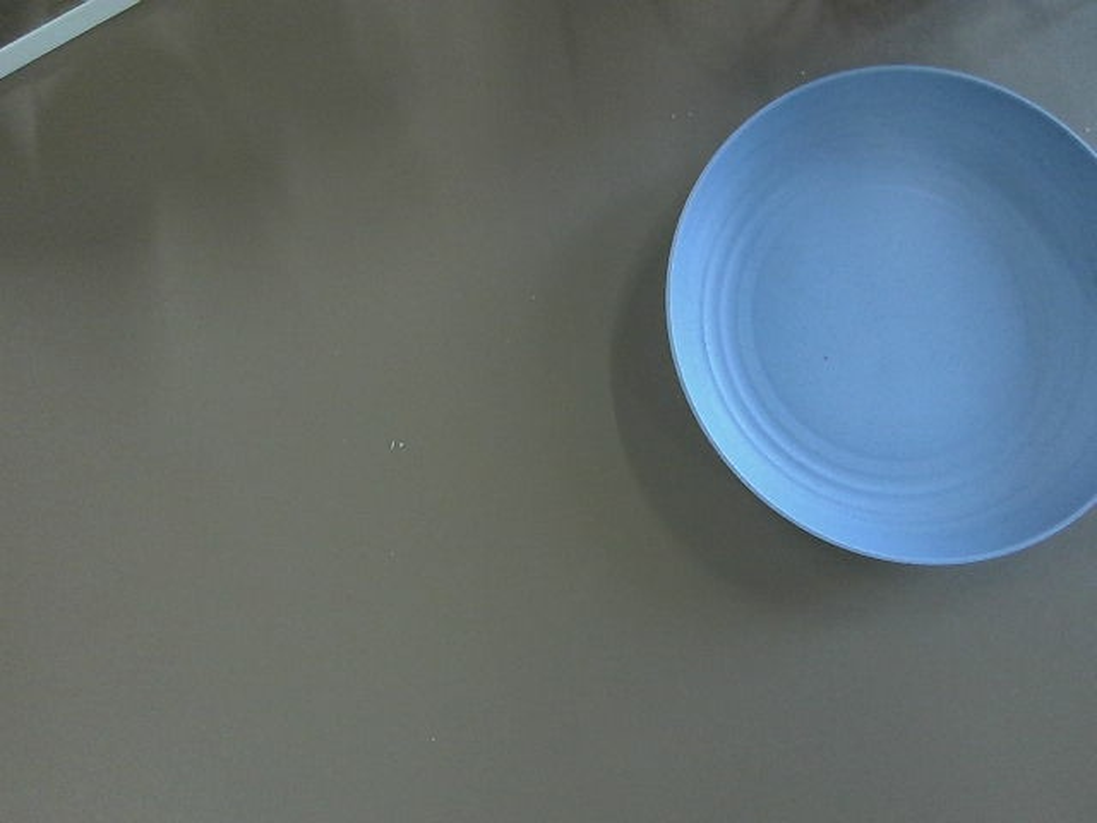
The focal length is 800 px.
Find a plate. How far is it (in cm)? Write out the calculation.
Location: (881, 278)
Edge pixels: (881, 67), (881, 558)
Apparent span = 558 - 67 = 491 px
True span ≈ 22.4 cm
Distance = focal length · true span / apparent span = 800 · 22.4 / 491 = 36.5 cm
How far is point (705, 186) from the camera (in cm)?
35.5
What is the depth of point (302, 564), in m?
0.355
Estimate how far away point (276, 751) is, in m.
0.345
